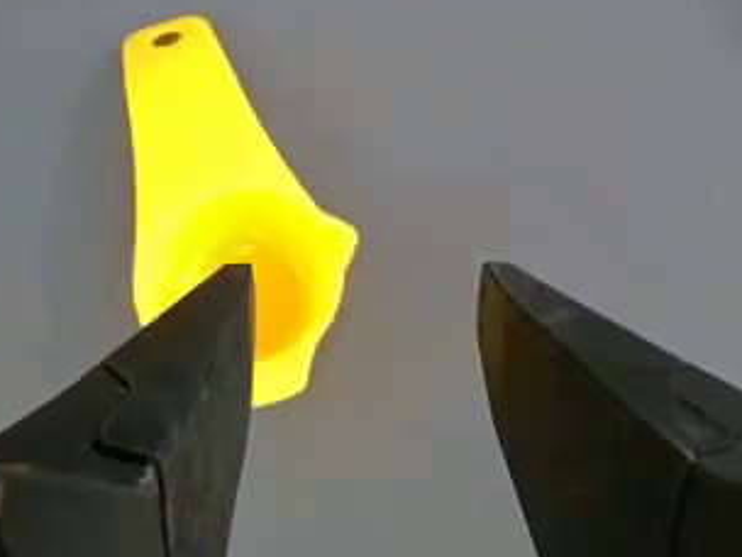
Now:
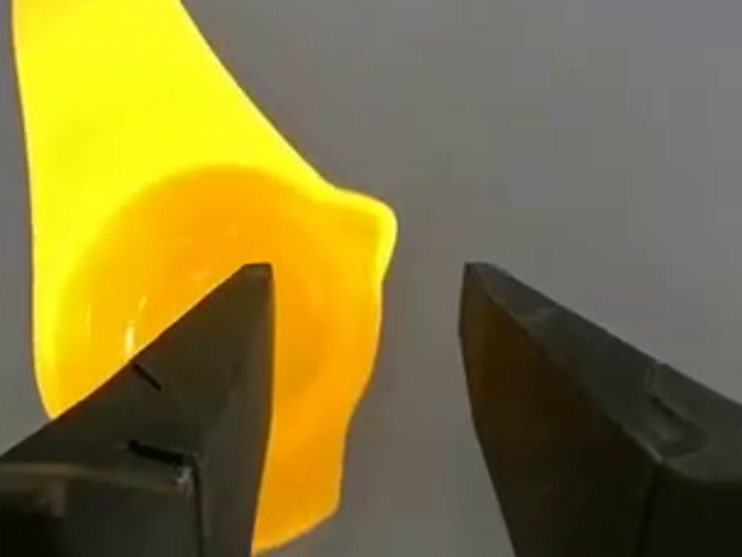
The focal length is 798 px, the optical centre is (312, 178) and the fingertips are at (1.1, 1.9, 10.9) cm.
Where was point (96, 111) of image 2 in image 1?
[179, 145]
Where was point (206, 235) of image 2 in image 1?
[239, 234]
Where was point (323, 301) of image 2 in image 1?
[305, 283]
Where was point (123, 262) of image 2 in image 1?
[188, 245]
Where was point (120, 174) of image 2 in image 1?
[191, 189]
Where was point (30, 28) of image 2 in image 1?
[136, 83]
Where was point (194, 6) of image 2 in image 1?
[247, 84]
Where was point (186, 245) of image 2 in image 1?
[227, 238]
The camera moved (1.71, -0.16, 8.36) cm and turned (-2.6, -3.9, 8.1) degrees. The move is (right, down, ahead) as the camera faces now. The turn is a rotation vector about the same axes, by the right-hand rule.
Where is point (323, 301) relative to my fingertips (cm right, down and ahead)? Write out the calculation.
Match in image 1: (305, 283)
Lens distortion: small
With the camera's turn undone = (305, 283) rotated by (2.6, 3.9, -8.1) degrees = (371, 243)
Disparity in y = 243 - 301 = -58 px
Pixels from centre = 243 - 178 = 65 px
Depth = (focal length * move down - pixels from centre * move ahead) / disparity = (798 * (-0.16) - 65 * 8.36) / (-58) = (-127.68 - 543.4) / (-58) = -671.08 / (-58) = 11.6 cm
Right of the camera = (x - centre x) * depth / focal length = (323 - 312) * 11.6 / 798 = 0.2 cm
Down from the camera = (y - centre y) * depth / focal length = (301 - 178) * 11.6 / 798 = 1.8 cm
Offset = (right, down, depth) - fingertips = (0.2, 1.8, 11.6) - (1.1, 1.9, 10.9) = (-0.9, -0.1, 0.7) cm
Is that point where the fingertips would close? maybe
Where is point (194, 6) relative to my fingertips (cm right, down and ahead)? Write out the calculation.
Match in image 1: (247, 84)
Lens distortion: small
With the camera's turn undone = (247, 84) rotated by (2.6, 3.9, -8.1) degrees = (286, 54)
Disparity in x = 286 - 194 = 92 px
Pixels from centre = 286 - 312 = -26 px
Depth = (focal length * move right - pixels from centre * move ahead) / disparity = (798 * 1.71 - (-26) * 8.36) / 92 = (1364.58 - (-217.36)) / 92 = 1581.94 / 92 = 17.2 cm
Right of the camera = (x - centre x) * depth / focal length = (194 - 312) * 17.2 / 798 = -2.5 cm
Down from the camera = (y - centre y) * depth / focal length = (6 - 178) * 17.2 / 798 = -3.7 cm
Offset = (right, down, depth) - fingertips = (-2.5, -3.7, 17.2) - (1.1, 1.9, 10.9) = (-3.6, -5.6, 6.3) cm
Is that point where the fingertips would close? no
